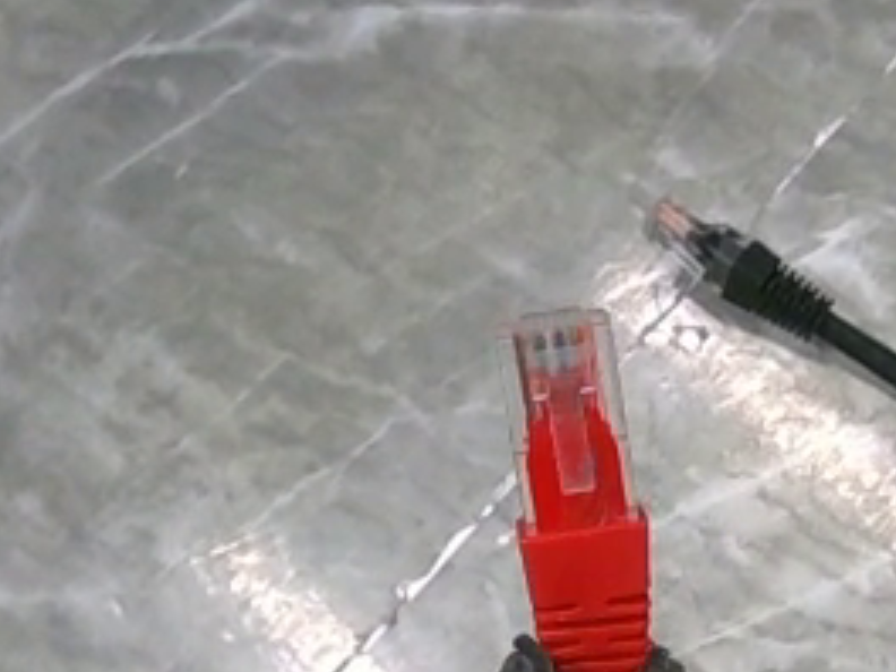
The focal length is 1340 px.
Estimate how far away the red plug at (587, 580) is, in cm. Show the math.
Real size: about 1.2 cm
Opposite edges: (531, 591), (645, 570)
Size in the image = sqrt((645 - 531)^2 + (591 - 570)^2) = 116 px
Distance = focal length * real size / size in the image = 1340 * 1.2 / 116 = 13.9 cm
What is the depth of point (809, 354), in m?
0.29
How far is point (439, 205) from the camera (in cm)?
32.2
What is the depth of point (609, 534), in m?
0.14
